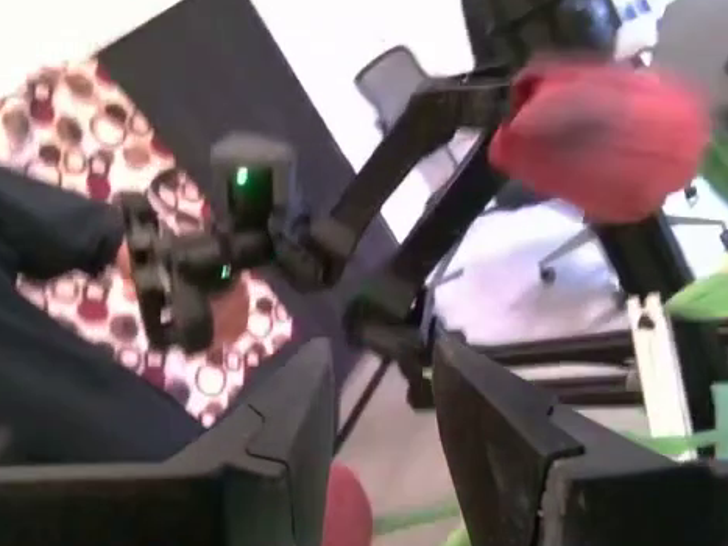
[request] Depth of the spot at pixel [669, 359] from the viewer?
[reply] approx. 0.33m
[request] Which is at a greater distance from the camera, the spot at pixel [546, 340] or the spot at pixel [122, 304]?
[reply] the spot at pixel [122, 304]
[request] Could you tell me how far apart the spot at pixel [669, 359] and the spot at pixel [122, 304] really are?
[reply] approx. 1.62m
[request] ok so the spot at pixel [437, 44] and the spot at pixel [368, 376], which one is further away from the camera in this shot
[reply] the spot at pixel [437, 44]
[request] Along the viewing direction, how far away is the spot at pixel [203, 44]?
[reply] approx. 1.98m
[request] depth of the spot at pixel [166, 373]
[reply] approx. 1.80m
